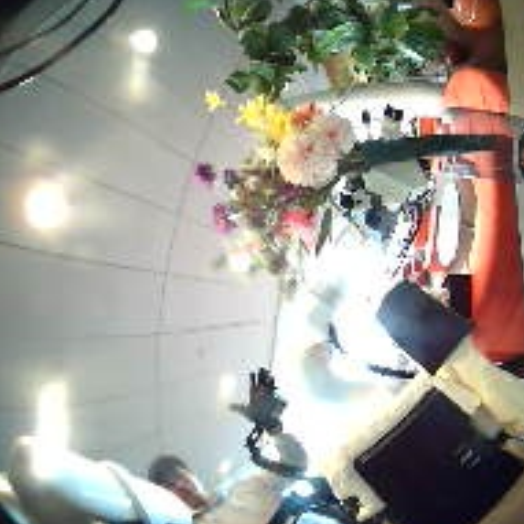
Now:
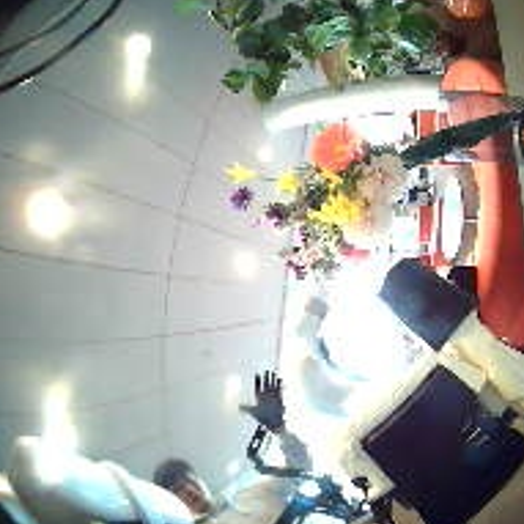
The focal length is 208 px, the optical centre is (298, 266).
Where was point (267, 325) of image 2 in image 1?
[262, 325]
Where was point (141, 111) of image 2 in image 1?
[142, 109]
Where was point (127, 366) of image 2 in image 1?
[123, 363]
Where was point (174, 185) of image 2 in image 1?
[174, 183]
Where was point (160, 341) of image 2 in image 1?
[157, 339]
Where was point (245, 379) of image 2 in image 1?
[240, 379]
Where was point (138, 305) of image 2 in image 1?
[136, 303]
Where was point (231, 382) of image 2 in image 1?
[226, 382]
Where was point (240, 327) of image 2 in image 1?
[236, 327]
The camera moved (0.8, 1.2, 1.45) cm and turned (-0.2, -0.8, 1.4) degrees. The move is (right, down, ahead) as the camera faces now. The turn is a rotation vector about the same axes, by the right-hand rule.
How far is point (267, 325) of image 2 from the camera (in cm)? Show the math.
Match in image 1: (262, 325)
Lens distortion: small
With the camera's turn undone = (262, 325) rotated by (0.2, 0.8, -1.4) degrees = (266, 325)
Parallax in x = 266 - 267 = -1 px, too small to triangulate
Depth ≈ 336.7 cm
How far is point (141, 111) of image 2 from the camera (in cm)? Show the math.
Match in image 1: (142, 109)
Lens distortion: too large to triangulate
Depth ≈ 126.4 cm
